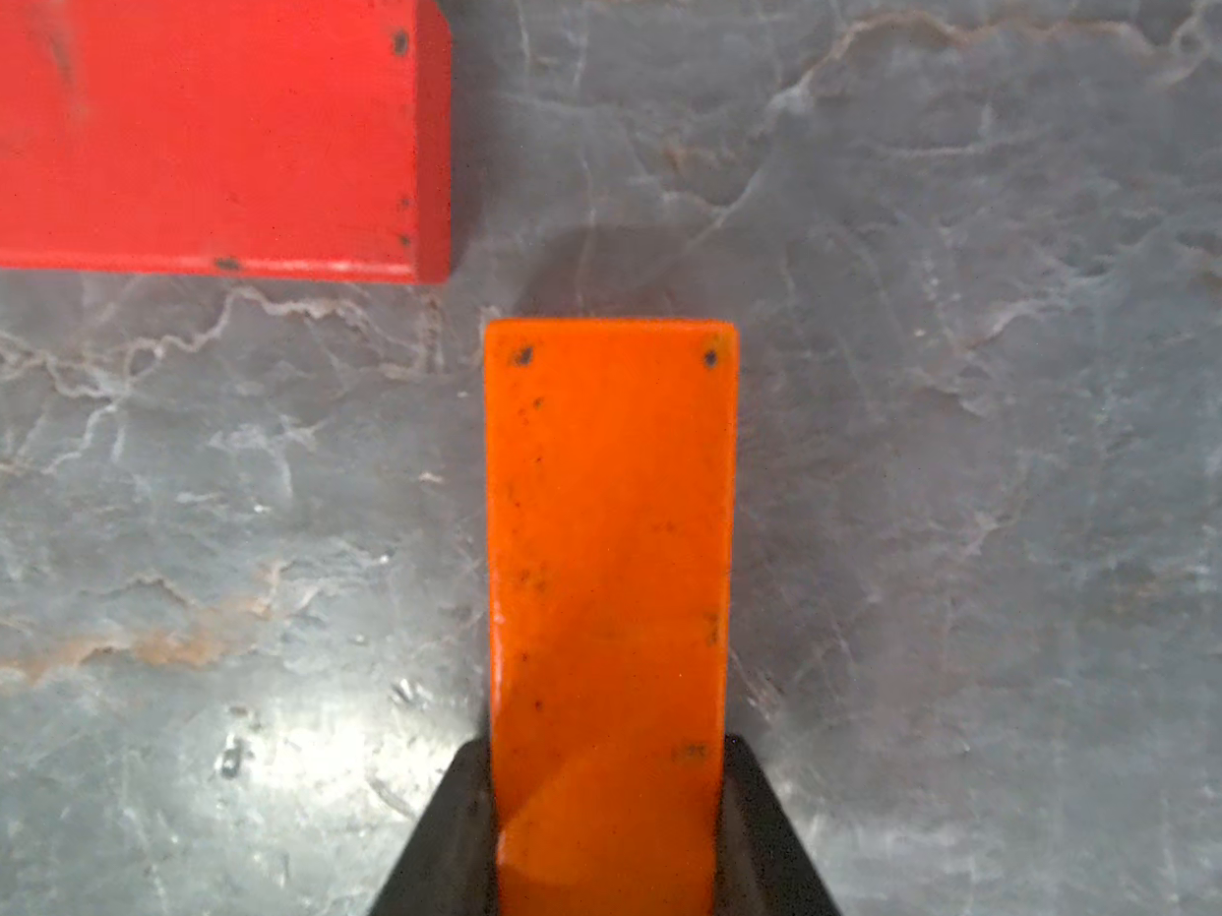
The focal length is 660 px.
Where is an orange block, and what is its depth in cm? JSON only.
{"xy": [607, 396], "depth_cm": 7.7}
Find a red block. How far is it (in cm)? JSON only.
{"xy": [167, 121], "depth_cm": 7.7}
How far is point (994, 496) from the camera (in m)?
0.094
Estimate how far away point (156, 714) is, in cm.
10.4
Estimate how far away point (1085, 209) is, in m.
0.088
